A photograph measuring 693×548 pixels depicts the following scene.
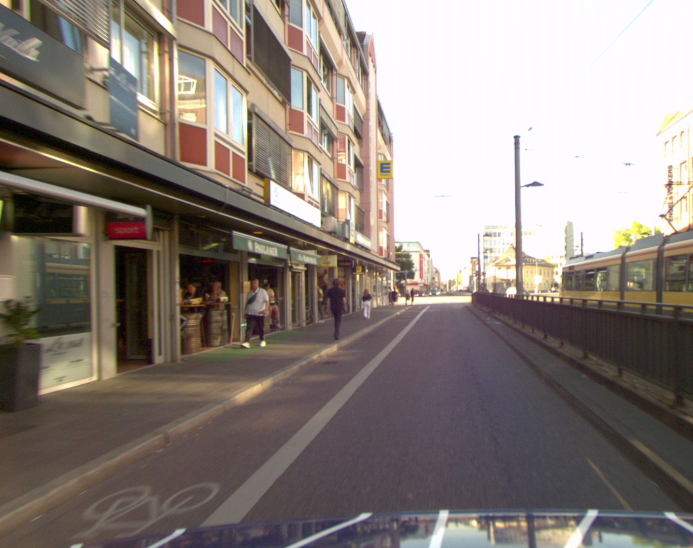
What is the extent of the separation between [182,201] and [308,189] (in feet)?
32.9

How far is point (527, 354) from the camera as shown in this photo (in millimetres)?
8686

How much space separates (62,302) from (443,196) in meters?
33.9

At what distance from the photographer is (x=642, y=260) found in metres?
15.6

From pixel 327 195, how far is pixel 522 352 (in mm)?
13511

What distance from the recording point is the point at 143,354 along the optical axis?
9.71 metres

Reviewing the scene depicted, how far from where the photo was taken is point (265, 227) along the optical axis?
1201cm

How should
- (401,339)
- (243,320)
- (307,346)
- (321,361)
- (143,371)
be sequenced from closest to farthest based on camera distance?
(143,371), (321,361), (243,320), (307,346), (401,339)

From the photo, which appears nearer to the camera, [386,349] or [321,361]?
[321,361]

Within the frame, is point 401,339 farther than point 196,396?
Yes

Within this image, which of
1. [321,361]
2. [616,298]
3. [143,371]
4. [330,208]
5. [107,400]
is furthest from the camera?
[330,208]

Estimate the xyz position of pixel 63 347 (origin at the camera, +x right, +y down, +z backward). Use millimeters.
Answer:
(-3957, 1088, -7488)

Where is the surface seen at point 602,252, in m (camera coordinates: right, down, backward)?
(13.41, -1.15, -20.67)

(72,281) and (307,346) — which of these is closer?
(72,281)

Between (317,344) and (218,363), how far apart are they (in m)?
3.52

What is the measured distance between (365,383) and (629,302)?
47.4 ft

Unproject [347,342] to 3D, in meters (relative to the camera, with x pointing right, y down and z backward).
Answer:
(0.17, 2.11, -13.80)

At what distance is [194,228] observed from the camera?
1029 cm

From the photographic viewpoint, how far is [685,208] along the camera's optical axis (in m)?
35.0

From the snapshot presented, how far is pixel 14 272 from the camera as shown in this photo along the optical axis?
274 inches

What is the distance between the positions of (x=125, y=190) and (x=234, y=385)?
3.47 m

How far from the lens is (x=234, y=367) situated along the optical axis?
9.92 meters

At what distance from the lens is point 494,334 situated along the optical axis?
13501 millimetres
